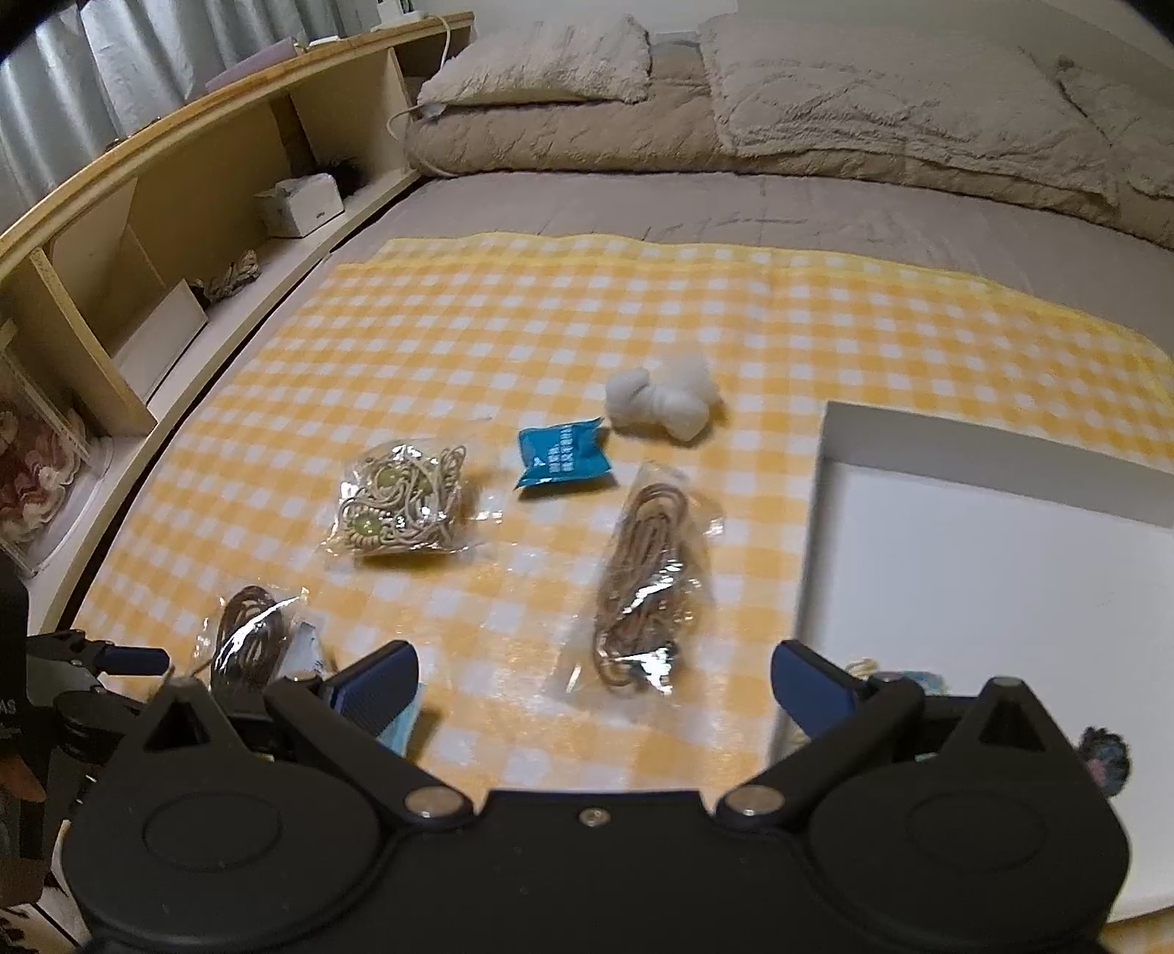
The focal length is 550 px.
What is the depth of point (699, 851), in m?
0.048
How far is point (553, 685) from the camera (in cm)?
26.4
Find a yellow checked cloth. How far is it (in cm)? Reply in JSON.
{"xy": [434, 336], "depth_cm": 47.3}
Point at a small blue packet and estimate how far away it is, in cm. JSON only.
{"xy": [564, 452], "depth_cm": 34.9}
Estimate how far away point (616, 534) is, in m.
0.314
